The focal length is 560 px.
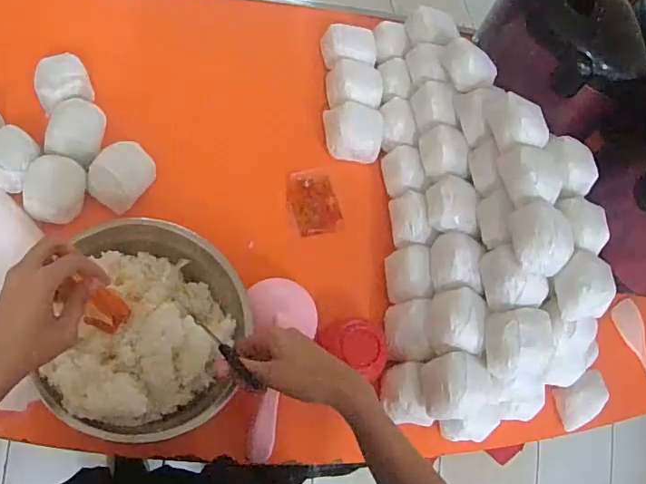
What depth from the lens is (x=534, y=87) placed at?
0.74 meters

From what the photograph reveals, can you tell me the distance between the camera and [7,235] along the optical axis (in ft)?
1.81

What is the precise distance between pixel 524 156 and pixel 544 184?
0.141 ft

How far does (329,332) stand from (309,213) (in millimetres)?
157

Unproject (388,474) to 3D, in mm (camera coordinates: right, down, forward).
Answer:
(70, 196, 452)

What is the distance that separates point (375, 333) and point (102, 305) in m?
0.33

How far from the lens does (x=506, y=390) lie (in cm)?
64.1

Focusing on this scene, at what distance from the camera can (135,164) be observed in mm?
630

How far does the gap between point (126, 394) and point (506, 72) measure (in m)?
0.65

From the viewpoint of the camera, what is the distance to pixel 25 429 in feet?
1.68

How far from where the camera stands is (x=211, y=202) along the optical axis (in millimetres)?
697

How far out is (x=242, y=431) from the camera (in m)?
0.58

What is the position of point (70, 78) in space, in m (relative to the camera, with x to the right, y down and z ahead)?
(-0.312, -0.206, 0.626)

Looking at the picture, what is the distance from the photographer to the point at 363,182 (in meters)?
0.76

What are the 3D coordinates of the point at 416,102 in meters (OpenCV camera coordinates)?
(0.140, -0.188, 0.772)

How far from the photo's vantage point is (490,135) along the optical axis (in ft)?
2.27
